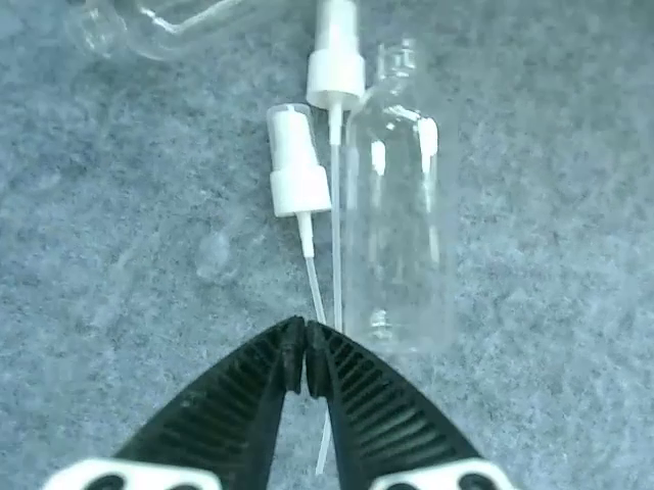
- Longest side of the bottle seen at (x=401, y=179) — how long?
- 13.4 cm.
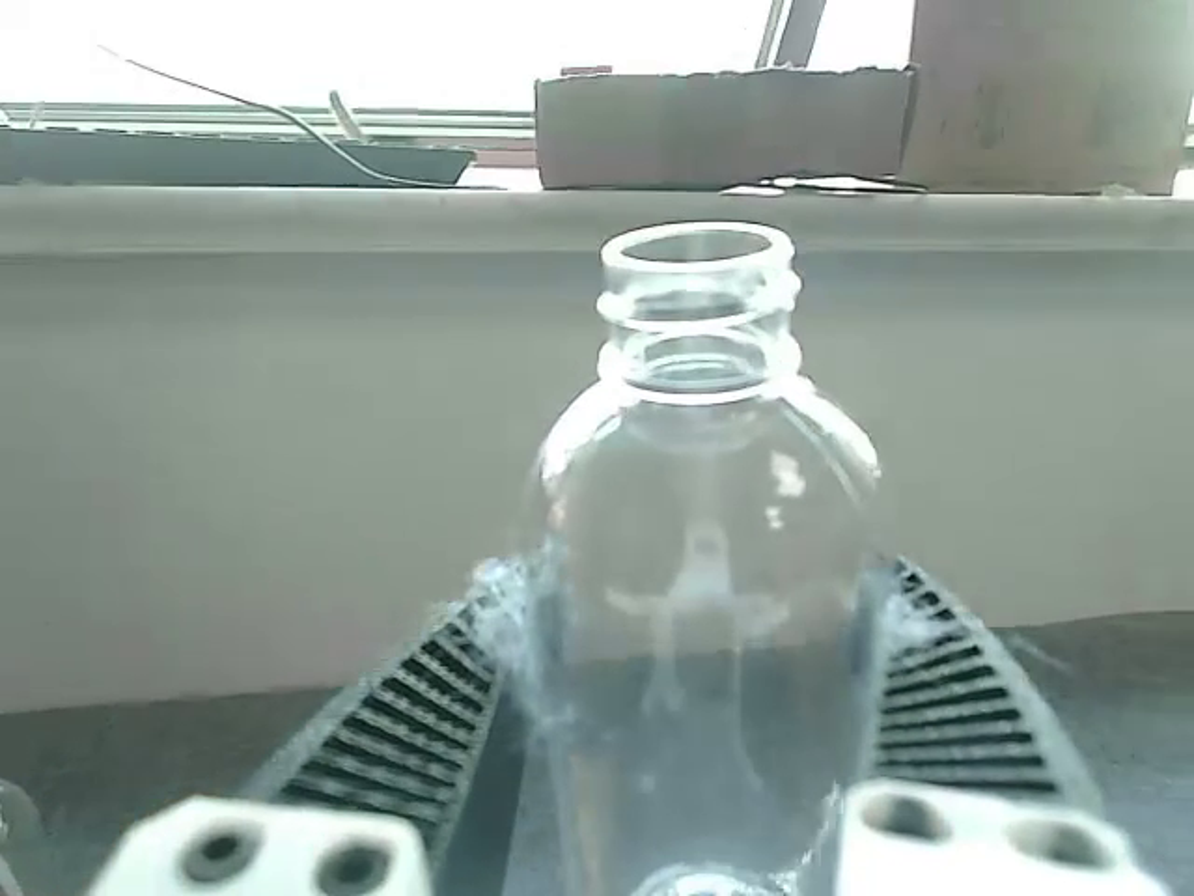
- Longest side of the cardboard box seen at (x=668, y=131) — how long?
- 17.4 cm.
